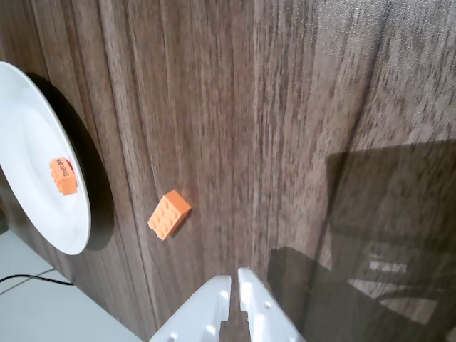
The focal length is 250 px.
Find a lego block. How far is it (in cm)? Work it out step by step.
Location: (172, 210)
Edge pixels: (157, 206), (179, 223)
Size in the image = √((179 - 157)² + (223 - 206)²) = 28 px
True size ≈ 1.9 cm
Depth = focal length × true size / size in the image = 250 × 1.9 / 28 = 17.0 cm
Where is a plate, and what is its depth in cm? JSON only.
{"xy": [33, 139], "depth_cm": 27.6}
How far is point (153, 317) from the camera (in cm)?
26.3
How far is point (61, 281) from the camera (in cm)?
41.5
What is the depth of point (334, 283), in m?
0.122
